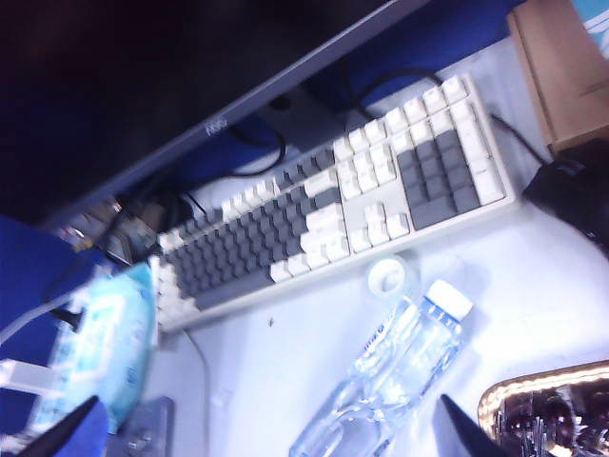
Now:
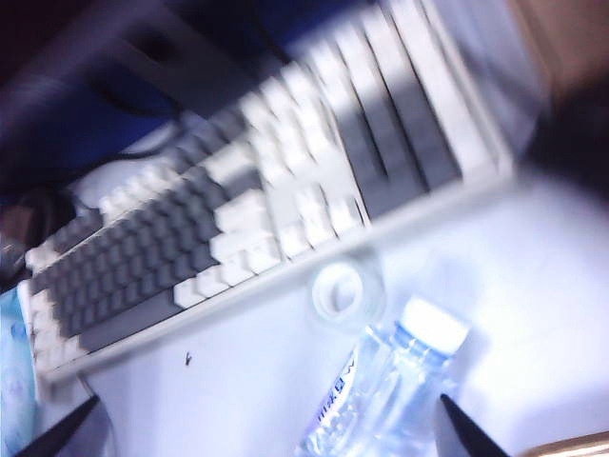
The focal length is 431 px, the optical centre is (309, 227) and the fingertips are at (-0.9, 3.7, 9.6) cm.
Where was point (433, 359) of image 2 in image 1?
[446, 320]
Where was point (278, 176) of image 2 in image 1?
[353, 195]
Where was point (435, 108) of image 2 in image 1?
[466, 155]
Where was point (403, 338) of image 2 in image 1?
[427, 306]
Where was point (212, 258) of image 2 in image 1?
[300, 248]
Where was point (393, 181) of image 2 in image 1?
[433, 205]
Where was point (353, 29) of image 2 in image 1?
[416, 99]
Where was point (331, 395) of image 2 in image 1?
[375, 334]
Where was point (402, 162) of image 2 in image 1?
[440, 193]
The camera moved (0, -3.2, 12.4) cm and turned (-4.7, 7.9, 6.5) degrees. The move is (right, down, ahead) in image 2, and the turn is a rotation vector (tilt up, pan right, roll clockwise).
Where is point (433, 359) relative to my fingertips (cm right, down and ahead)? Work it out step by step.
In image 1: (446, 320)
Lens distortion: small
Corrected for the turn = (446, 320) rotated by (4.7, -7.9, -6.5) degrees = (389, 269)
Disparity in y = 269 − 359 = -90 px
Pixels from centre = 269 − 227 = 42 px
Depth = (focal length × move down − pixels from centre × move ahead) / disparity = (431 × (-3.2) − 42 × 12.4) / (-90) = (-1379.2 − 520.8) / (-90) = -1900 / (-90) = 21.1 cm
Right of the camera = (x − centre x) × depth / focal length = (433 − 309) × 21.1 / 431 = 6.1 cm
Down from the camera = (y − centre y) × depth / focal length = (359 − 227) × 21.1 / 431 = 6.5 cm
Offset = (right, down, depth) − fingertips = (6.1, 6.5, 21.1) − (-0.9, 3.7, 9.6) = (7.0, 2.8, 11.5) cm
Between the fingers? no
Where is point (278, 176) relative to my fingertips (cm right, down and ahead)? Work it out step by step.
In image 1: (353, 195)
Lens distortion: small
Corrected for the turn = (353, 195) rotated by (4.7, -7.9, -6.5) degrees = (288, 158)
Disparity in y = 158 − 176 = -18 px
Pixels from centre = 158 − 227 = -69 px
Depth = (focal length × move down − pixels from centre × move ahead) / disparity = (431 × (-3.2) − (-69) × 12.4) / (-18) = (-1379.2 − (-855.6)) / (-18) = -523.6 / (-18) = 29.1 cm
Right of the camera = (x − centre x) × depth / focal length = (278 − 309) × 29.1 / 431 = -2.1 cm
Down from the camera = (y − centre y) × depth / focal length = (176 − 227) × 29.1 / 431 = -3.4 cm
Offset = (right, down, depth) − fingertips = (-2.1, -3.4, 29.1) − (-0.9, 3.7, 9.6) = (-1.2, -7.1, 19.5) cm
Between the fingers? no
